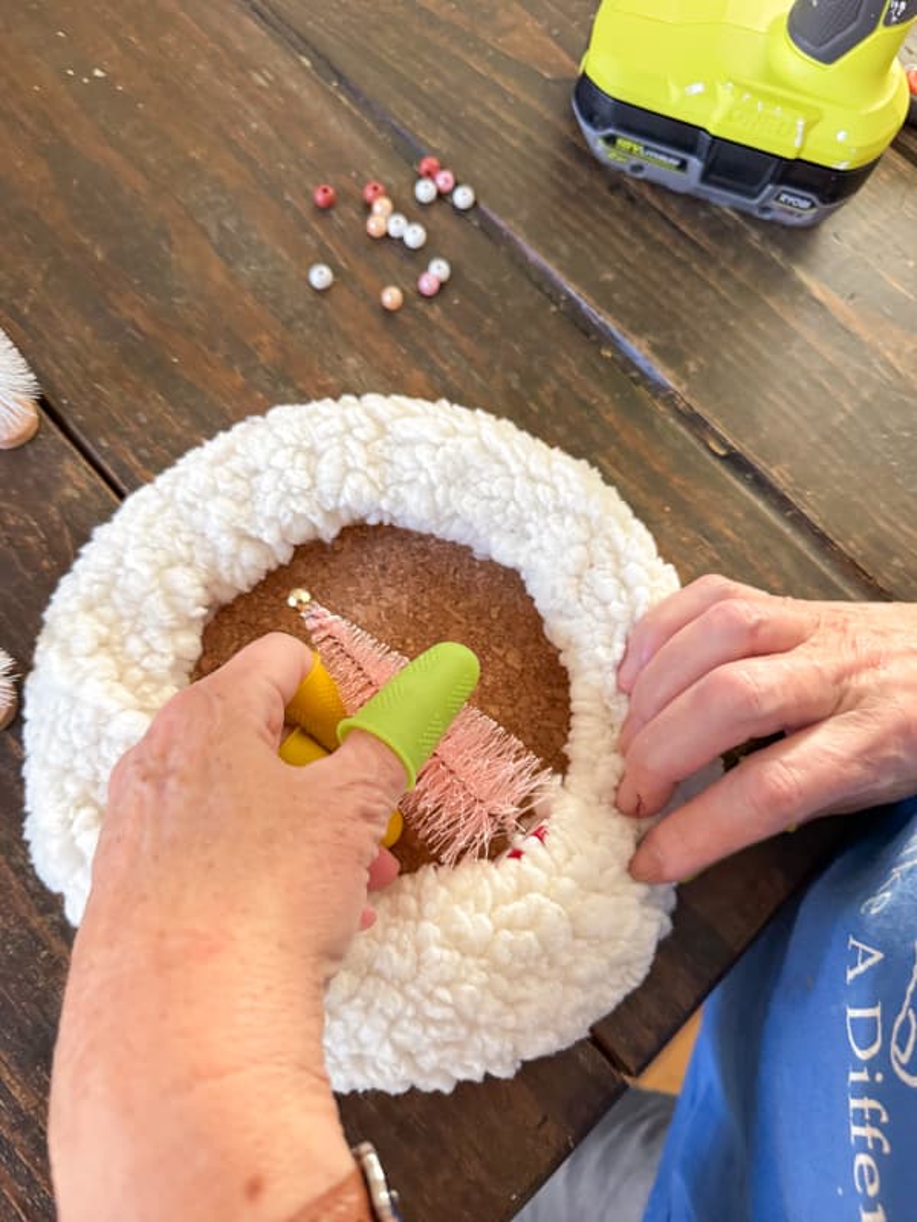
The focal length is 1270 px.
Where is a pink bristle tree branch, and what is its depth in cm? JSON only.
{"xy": [459, 764], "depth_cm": 48.4}
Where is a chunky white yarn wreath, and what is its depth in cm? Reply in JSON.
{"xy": [436, 921], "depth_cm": 46.0}
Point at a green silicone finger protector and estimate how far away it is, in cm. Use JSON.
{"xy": [417, 704], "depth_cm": 40.9}
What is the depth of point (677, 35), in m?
0.556
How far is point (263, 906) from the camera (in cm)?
36.5
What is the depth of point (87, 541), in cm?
52.7
